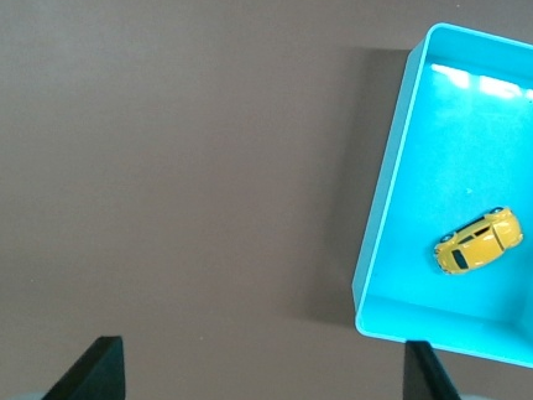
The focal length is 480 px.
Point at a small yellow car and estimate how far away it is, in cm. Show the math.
Position in the image: (471, 248)
Endpoints: (439, 264), (517, 221)
Span in the image = √((517 - 439)² + (264 - 221)²) = 89 px
True span ≈ 10.5 cm
Depth = focal length × true span / span in the image = 480 × 10.5 / 89 = 56.6 cm
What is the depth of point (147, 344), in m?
0.59
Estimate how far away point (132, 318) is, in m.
0.59
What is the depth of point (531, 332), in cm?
57.1
